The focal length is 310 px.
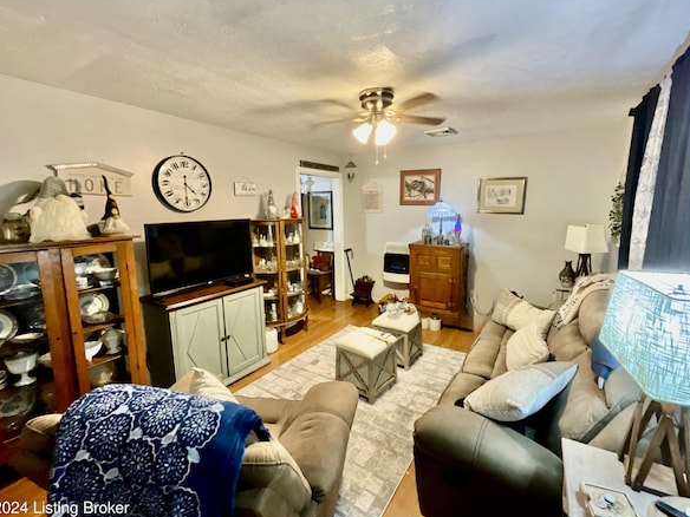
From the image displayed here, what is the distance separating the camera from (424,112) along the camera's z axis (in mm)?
2593

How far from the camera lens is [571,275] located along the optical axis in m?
3.14

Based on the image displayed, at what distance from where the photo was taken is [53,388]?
1981 mm

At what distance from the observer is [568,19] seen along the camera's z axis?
49.1 inches

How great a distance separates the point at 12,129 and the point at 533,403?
325 cm

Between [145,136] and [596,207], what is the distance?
175 inches

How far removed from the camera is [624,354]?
91 centimetres

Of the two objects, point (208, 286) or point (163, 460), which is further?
point (208, 286)

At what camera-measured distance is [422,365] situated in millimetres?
3081

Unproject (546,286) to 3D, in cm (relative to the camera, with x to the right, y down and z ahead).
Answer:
(244, 33, 364)

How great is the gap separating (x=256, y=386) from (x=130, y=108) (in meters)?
2.53

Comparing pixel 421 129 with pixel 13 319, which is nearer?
pixel 13 319

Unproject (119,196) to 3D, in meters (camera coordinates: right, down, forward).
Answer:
(-1.75, -0.49, 2.49)

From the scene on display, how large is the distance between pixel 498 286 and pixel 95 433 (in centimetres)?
406

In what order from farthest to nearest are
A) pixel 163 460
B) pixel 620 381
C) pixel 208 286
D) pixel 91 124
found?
pixel 208 286, pixel 91 124, pixel 620 381, pixel 163 460

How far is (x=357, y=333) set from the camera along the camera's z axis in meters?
2.68

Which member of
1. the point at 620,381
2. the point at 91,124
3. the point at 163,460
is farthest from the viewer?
the point at 91,124

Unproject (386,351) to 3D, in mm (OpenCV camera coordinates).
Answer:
(353, 758, 2554)

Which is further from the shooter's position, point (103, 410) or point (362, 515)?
point (362, 515)

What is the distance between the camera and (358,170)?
4867 millimetres

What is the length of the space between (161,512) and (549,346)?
2362mm

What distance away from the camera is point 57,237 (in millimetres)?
1868

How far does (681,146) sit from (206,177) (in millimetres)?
3416
